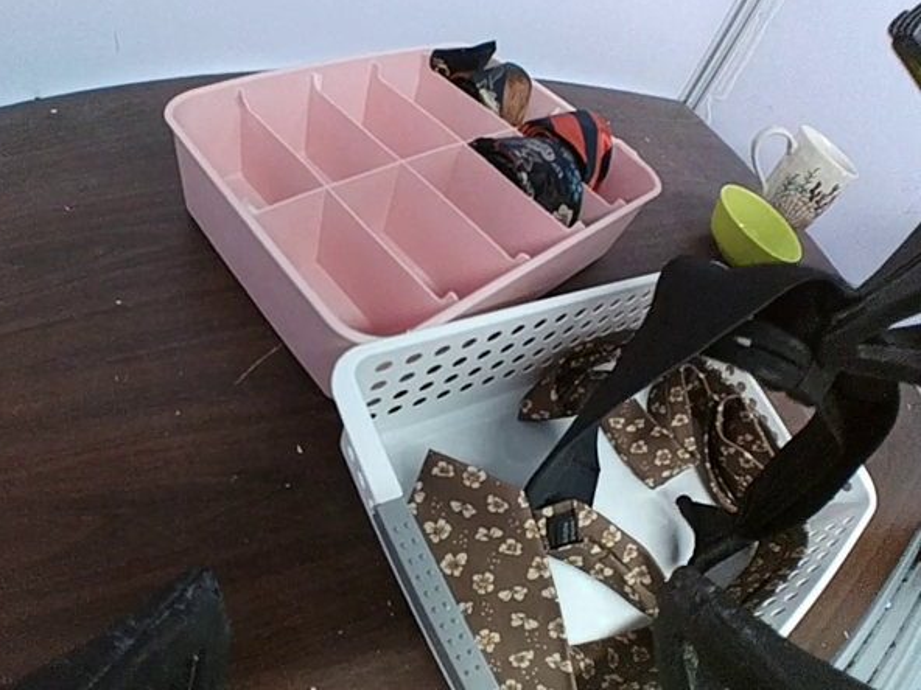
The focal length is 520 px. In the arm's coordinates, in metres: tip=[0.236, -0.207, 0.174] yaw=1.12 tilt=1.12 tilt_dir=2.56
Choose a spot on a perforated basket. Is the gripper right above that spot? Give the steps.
Perforated basket: at (442, 387)
Spot straight below the gripper: (354, 651)
Error right in the image ≈ 0.033 m
Error up in the image ≈ 0.134 m
Image right, in the arm's axes = (cos(yaw), sin(yaw)) = (cos(1.12), sin(1.12)) = (0.436, 0.900)
Image up, in the arm's axes = (-sin(yaw), cos(yaw)) = (-0.900, 0.436)
Move = error right × image right + error up × image up = 0.033 × (0.436, 0.900) + 0.134 × (-0.900, 0.436) = (-0.106, 0.088) m
Goal = tip + move = (0.236, -0.207) + (-0.106, 0.088) = (0.130, -0.119) m
Distance to move = √((-0.106)² + 0.088²) = 0.138 m
Lined up (within 0.02 m)? 0.138 ≥ 0.02, so no
